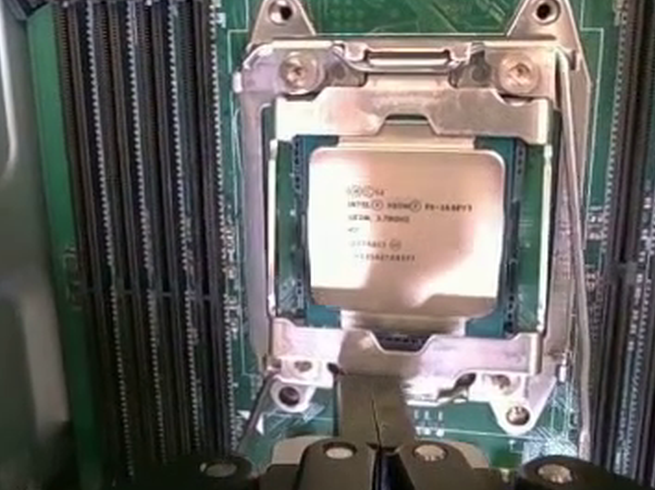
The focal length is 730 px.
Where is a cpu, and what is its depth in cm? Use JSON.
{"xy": [404, 232], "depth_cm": 16.1}
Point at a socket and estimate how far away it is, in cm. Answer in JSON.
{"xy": [413, 110], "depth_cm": 15.5}
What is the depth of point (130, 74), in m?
0.170
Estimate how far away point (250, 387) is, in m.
0.187
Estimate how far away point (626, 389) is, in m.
0.165
